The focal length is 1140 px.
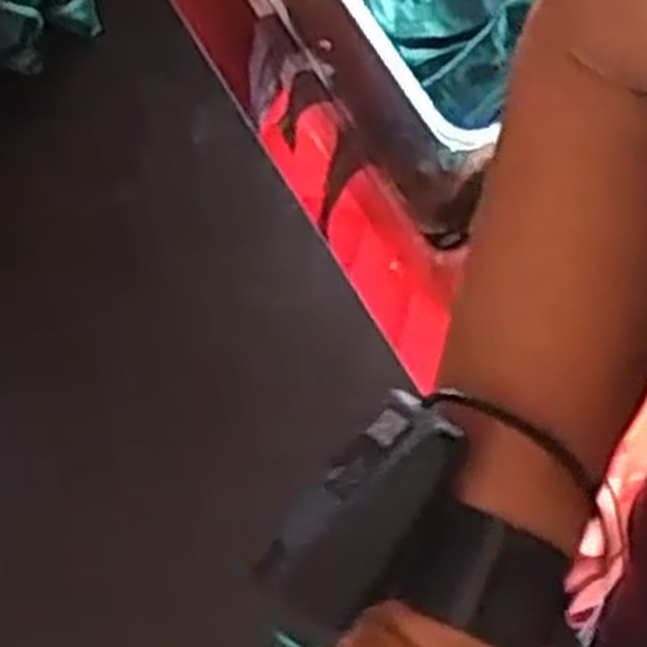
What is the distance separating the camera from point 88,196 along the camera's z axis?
580 millimetres

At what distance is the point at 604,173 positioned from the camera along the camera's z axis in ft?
1.151

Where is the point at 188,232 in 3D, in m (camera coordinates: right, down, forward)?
(-0.070, -0.047, 0.590)

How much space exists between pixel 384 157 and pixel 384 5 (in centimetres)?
9.6

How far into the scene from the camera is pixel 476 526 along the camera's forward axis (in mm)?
351

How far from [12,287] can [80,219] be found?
0.048m

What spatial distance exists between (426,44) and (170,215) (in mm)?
240

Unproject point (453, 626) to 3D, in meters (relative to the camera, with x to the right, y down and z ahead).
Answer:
(0.039, 0.091, 0.346)

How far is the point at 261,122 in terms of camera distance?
2.910 feet

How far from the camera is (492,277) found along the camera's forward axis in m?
0.365

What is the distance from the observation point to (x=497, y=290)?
36.5 cm

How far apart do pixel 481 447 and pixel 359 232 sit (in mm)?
580

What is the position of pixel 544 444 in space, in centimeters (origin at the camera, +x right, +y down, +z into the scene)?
(6.7, 3.6, 34.7)

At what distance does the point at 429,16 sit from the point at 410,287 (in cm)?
22.3

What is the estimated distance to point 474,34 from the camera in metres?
0.751

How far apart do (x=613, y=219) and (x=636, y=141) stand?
25 millimetres

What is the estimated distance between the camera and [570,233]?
0.357 m

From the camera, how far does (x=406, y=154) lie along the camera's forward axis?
0.721 meters
